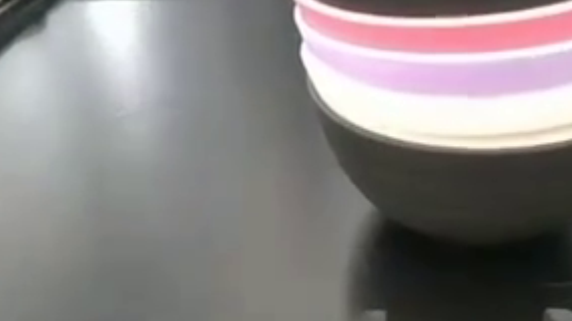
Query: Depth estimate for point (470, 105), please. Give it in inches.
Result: About 8.1 in
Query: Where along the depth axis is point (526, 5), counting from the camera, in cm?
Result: About 18.3 cm
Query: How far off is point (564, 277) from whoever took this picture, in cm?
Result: About 26.3 cm
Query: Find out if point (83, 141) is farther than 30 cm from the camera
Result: Yep
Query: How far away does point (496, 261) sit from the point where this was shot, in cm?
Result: About 28.0 cm
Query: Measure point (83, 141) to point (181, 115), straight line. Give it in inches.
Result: About 2.5 in
